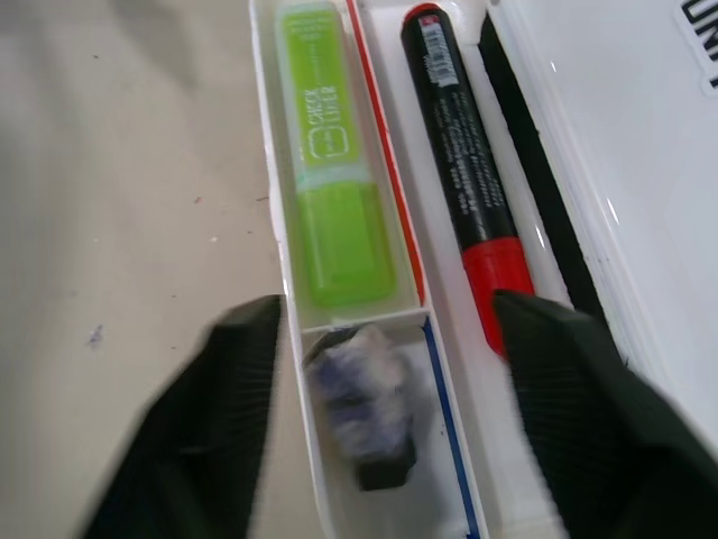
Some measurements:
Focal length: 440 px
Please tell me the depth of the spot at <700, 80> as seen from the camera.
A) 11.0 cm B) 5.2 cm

A

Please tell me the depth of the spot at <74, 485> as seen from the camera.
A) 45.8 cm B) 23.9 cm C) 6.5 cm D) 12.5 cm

D

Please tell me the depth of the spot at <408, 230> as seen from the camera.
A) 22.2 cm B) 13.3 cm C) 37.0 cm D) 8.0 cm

B

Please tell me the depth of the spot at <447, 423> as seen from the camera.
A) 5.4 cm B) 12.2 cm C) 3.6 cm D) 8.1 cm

B

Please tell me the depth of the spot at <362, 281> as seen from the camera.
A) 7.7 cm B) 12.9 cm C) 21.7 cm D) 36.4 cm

B

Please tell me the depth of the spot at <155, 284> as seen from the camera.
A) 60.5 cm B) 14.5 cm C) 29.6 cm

B

